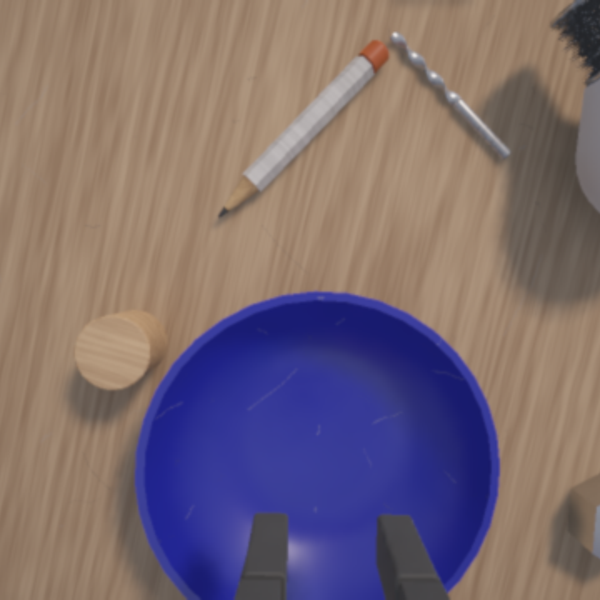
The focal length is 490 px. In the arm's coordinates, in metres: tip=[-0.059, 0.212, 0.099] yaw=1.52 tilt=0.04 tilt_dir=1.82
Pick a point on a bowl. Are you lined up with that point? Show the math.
Bowl: at (315, 447)
Where the gripper would land: (315, 453)
Gap right in the picture ≈ 0.001 m
Gap up in the picture ≈ 0.002 m
Picture right, in the arm's axes = (cos(yaw), sin(yaw)) = (cos(1.52), sin(1.52)) = (0.051, 0.999)
Picture up, in the arm's axes = (-sin(yaw), cos(yaw)) = (-0.999, 0.051)
Move = gap right × picture right + gap up × picture up = 0.001 × (0.051, 0.999) + 0.002 × (-0.999, 0.051) = (-0.002, 0.001) m
New position = tip + move = (-0.059, 0.212) + (-0.002, 0.001) = (-0.061, 0.213) m
Length of the move = √((-0.002)² + 0.001²) = 0.002 m
Lined up (within 0.02 m)? 0.002 < 0.02, so yes
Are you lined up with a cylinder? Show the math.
Cylinder: at (120, 349)
Where the gripper would land: (315, 453)
Gap right in the picture ≈ -0.069 m
Gap up in the picture ≈ 0.045 m
Picture right, in the arm's axes = (cos(yaw), sin(yaw)) = (cos(1.52), sin(1.52)) = (0.051, 0.999)
Picture up, in the arm's axes = (-sin(yaw), cos(yaw)) = (-0.999, 0.051)
Move = gap right × picture right + gap up × picture up = -0.069 × (0.051, 0.999) + 0.045 × (-0.999, 0.051) = (-0.048, -0.067) m
New position = tip + move = (-0.059, 0.212) + (-0.048, -0.067) = (-0.107, 0.145) m
Length of the move = √((-0.048)² + (-0.067)²) = 0.082 m
Lined up (within 0.02 m)? 0.082 ≥ 0.02, so no
